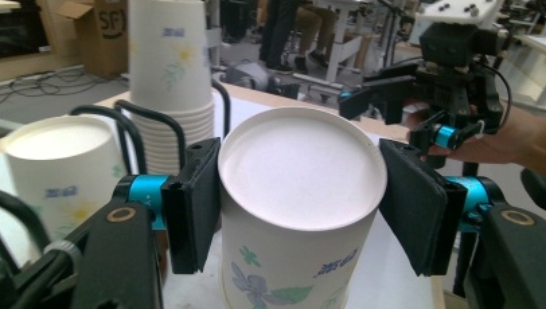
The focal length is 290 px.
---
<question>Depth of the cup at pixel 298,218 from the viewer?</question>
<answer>83 millimeters, roughly.</answer>
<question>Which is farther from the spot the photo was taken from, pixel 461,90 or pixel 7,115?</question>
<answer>It's pixel 7,115.</answer>
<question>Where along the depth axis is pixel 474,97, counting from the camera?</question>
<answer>Around 245 millimeters.</answer>
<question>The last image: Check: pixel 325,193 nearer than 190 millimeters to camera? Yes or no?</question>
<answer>yes</answer>
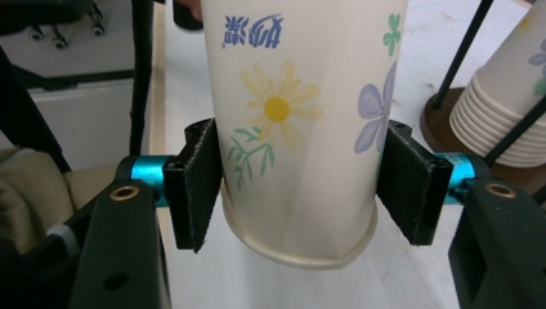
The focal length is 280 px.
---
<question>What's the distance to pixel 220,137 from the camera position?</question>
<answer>Somewhere near 92 millimeters.</answer>
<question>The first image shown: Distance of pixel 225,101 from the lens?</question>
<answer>The depth is 270 millimeters.</answer>
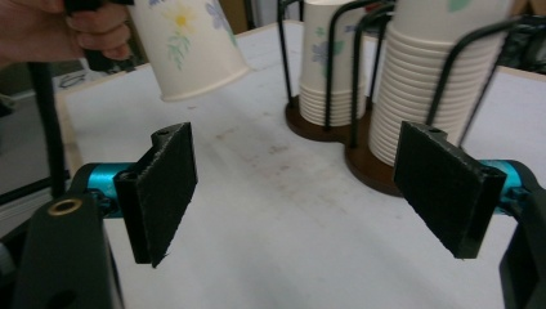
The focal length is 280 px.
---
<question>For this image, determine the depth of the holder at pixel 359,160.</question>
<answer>The depth is 256 millimeters.</answer>
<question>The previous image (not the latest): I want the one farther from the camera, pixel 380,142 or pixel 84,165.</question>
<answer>Pixel 84,165 is the more distant one.</answer>
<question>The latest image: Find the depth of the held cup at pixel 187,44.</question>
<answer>I'd estimate 174 millimeters.</answer>
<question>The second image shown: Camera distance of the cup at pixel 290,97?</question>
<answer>74 millimeters.</answer>
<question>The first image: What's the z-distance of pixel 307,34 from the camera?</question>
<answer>3107 millimeters.</answer>
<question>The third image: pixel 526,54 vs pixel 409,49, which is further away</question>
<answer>The more distant is pixel 526,54.</answer>
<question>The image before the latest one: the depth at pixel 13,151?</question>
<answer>That's 337 millimeters.</answer>
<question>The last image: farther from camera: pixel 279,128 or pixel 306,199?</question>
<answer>I think pixel 279,128.</answer>
